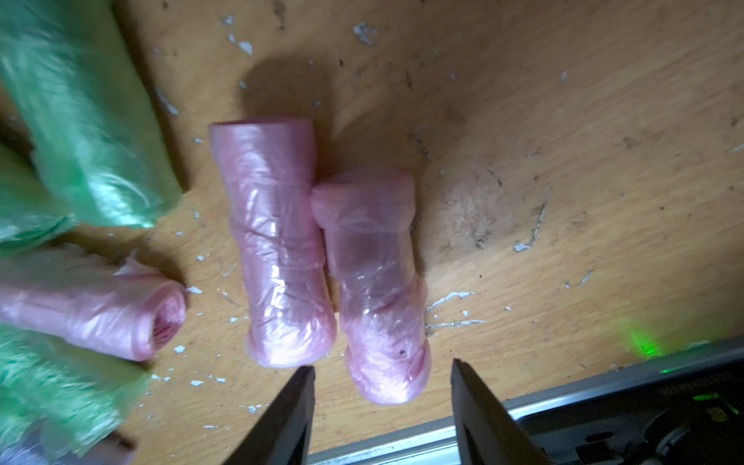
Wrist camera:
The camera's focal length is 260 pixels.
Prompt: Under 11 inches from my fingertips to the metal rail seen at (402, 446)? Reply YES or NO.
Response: YES.

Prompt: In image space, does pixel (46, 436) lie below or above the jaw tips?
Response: Below.

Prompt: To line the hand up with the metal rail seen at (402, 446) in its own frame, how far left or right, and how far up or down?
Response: Right by 0.7 inches / down by 5.0 inches.

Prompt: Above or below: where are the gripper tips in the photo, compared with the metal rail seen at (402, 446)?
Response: Above.

